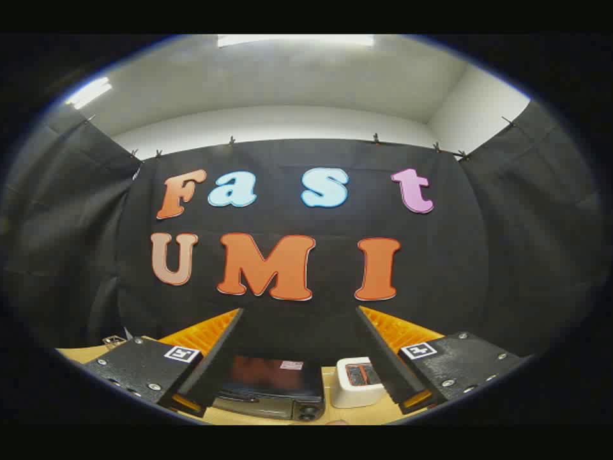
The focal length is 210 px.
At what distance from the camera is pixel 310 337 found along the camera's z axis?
66.4 centimetres

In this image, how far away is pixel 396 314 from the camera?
27.08 inches

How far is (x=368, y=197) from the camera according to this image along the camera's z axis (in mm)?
835

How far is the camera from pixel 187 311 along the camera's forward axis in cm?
71.2

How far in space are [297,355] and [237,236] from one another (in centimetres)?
57.6

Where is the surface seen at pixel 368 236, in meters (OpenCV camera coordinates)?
(0.238, 0.025, 0.783)

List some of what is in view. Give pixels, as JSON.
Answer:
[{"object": "toaster oven", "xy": [272, 390]}, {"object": "pale ceiling", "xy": [294, 76]}, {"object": "white pop-up toaster", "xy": [357, 382]}, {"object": "round knob", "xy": [307, 416]}, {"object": "light wood-coloured table", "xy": [332, 415]}]

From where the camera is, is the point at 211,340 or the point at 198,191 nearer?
the point at 211,340

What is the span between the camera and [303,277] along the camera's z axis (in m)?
0.731

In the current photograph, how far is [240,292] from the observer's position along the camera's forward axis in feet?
2.367

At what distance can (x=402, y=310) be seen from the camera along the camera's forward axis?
2.267 ft

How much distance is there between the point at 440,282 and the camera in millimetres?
723

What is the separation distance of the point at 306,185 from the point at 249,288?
1.716 ft

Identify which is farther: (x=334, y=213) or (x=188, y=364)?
(x=334, y=213)

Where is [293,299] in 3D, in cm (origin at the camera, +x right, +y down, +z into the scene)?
(-4.6, 28.6, 70.9)

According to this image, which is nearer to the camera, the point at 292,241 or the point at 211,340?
the point at 211,340

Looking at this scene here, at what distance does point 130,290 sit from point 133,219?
1.449 ft

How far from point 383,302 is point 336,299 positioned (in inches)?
7.14
